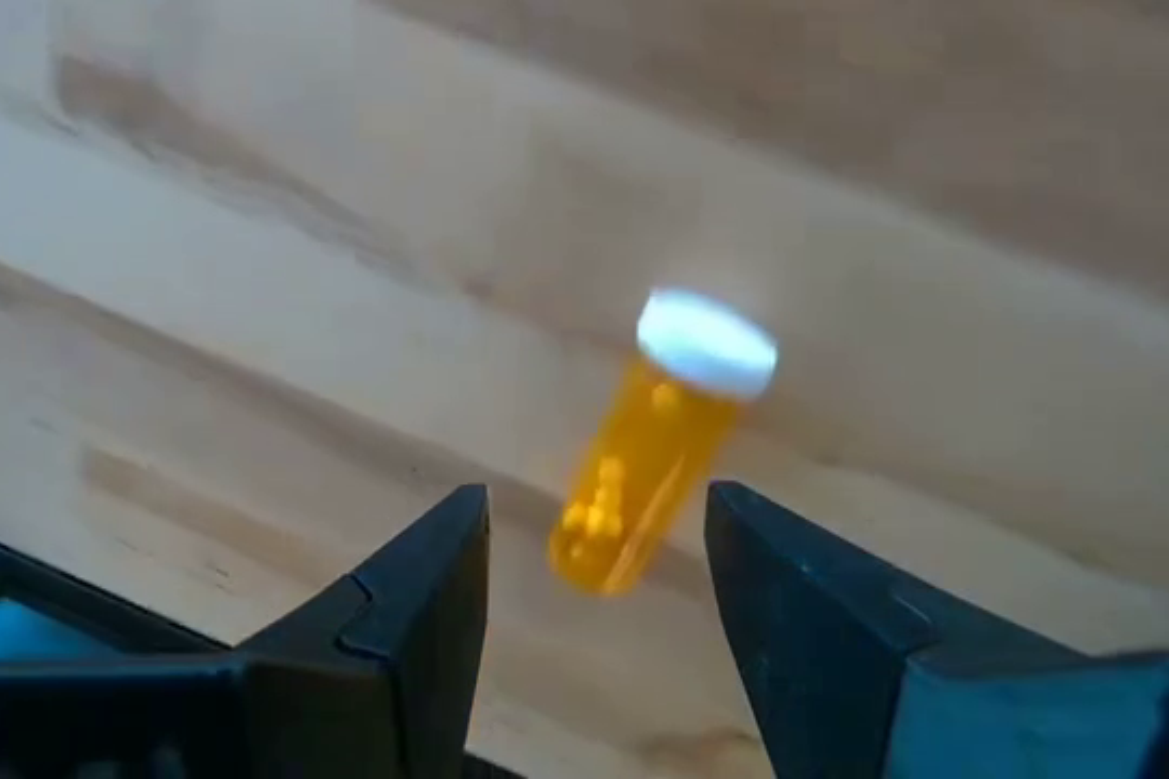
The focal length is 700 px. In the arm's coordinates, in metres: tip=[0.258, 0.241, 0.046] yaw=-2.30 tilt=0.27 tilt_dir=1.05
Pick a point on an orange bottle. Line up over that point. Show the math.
Orange bottle: pixel (704, 364)
Going straight down, the gripper lands at: (648, 390)
Offset right in the picture ~ 0.012 m
Offset up in the picture ~ 0.008 m
Picture right, in the arm's axes = (cos(yaw), sin(yaw)) = (cos(-2.30), sin(-2.30)) = (-0.666, -0.746)
Picture up, in the arm's axes = (-sin(yaw), cos(yaw)) = (0.746, -0.666)
Move = offset right * picture right + offset up * picture up = 0.012 * (-0.666, -0.746) + 0.008 * (0.746, -0.666) = (-0.002, -0.014) m
Goal = tip + move = (0.258, 0.241) + (-0.002, -0.014) = (0.256, 0.227) m
Length of the move = sqrt((-0.002)**2 + (-0.014)**2) = 0.014 m
Lined up before the move (within 0.02 m)? 0.014 < 0.02, so yes
